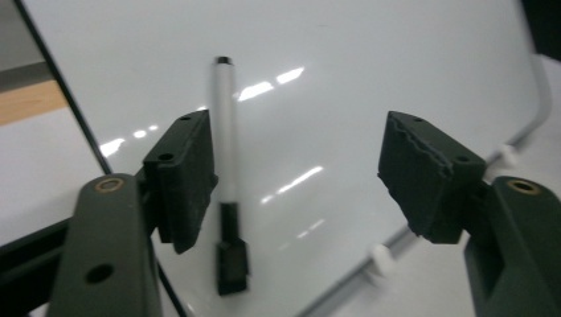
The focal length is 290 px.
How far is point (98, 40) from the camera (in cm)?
13.4
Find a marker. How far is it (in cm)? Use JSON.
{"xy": [232, 260], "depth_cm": 14.2}
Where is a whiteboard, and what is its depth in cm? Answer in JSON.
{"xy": [429, 58], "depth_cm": 23.0}
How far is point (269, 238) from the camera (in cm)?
16.0
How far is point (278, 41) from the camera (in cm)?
17.5
